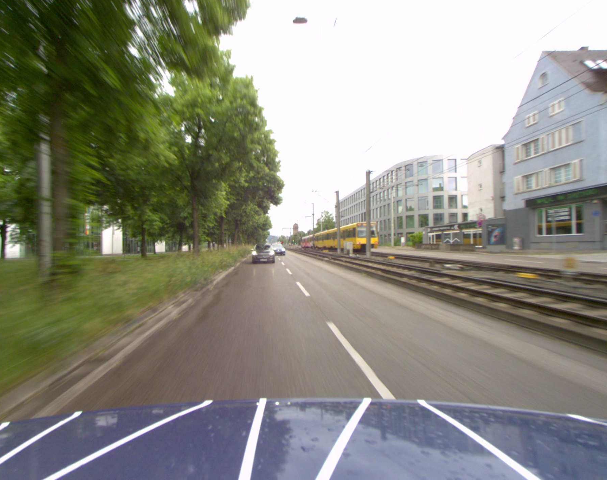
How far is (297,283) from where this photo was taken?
1199cm

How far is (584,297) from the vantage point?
8.85 meters

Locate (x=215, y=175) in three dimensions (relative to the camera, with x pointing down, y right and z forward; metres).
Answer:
(-3.22, -4.47, 14.95)

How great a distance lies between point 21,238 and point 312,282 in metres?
23.6

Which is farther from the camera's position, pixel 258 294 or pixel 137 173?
pixel 137 173

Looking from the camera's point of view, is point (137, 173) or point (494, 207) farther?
point (494, 207)

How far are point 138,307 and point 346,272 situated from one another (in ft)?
36.5

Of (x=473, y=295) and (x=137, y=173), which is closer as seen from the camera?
(x=473, y=295)

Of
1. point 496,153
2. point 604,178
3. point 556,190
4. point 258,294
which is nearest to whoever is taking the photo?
point 258,294

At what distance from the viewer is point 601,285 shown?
10.5 metres

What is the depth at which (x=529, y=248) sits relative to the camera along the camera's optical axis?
32.3 m

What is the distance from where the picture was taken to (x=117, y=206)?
59.0 ft

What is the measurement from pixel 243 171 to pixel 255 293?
820 cm

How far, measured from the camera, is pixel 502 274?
570 inches

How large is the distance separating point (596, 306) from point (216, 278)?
11.6m

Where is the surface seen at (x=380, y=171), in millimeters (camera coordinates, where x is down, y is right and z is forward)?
(-5524, 5971, 26172)

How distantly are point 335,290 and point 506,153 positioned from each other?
40995 millimetres

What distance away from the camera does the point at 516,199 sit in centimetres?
3389

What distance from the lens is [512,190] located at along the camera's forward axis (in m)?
34.3

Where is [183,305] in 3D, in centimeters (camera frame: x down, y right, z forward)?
(168, -313, 756)

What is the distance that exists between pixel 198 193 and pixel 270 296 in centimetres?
789

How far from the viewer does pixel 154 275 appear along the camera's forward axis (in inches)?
303

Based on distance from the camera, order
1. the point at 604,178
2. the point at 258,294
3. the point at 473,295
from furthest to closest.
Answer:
1. the point at 604,178
2. the point at 258,294
3. the point at 473,295
